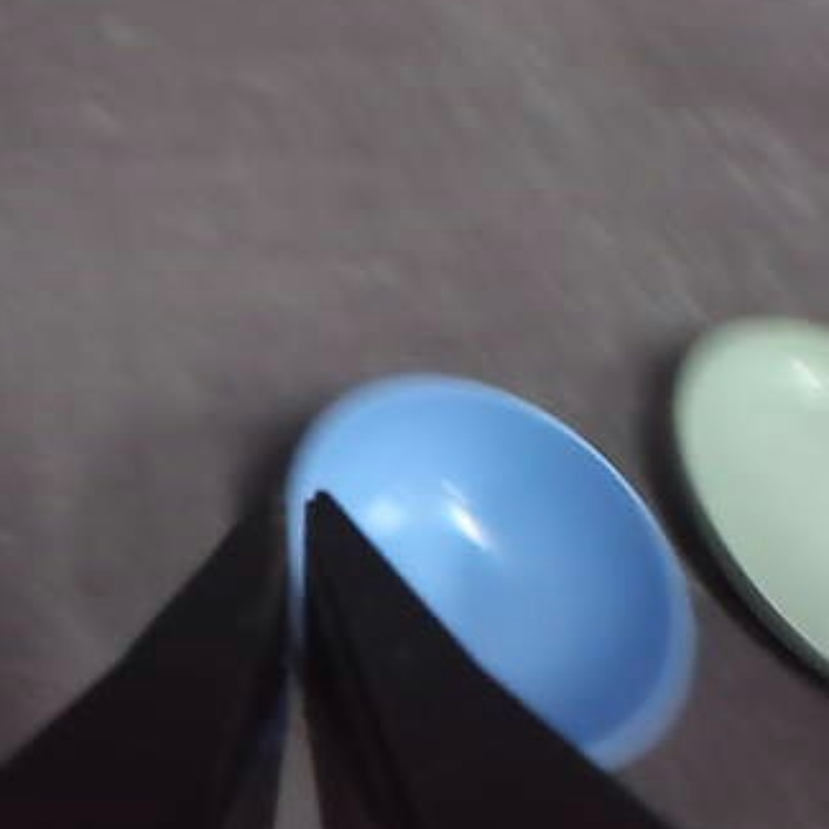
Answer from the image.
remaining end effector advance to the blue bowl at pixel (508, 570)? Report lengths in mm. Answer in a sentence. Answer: Moving straight along its axis, the tool tip reaches the level of the blue bowl at pixel (508, 570) after 244 millimeters.
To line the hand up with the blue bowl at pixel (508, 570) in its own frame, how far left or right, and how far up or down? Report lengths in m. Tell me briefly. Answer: The gripper should go 0.07 meters right and 0.18 meters down.
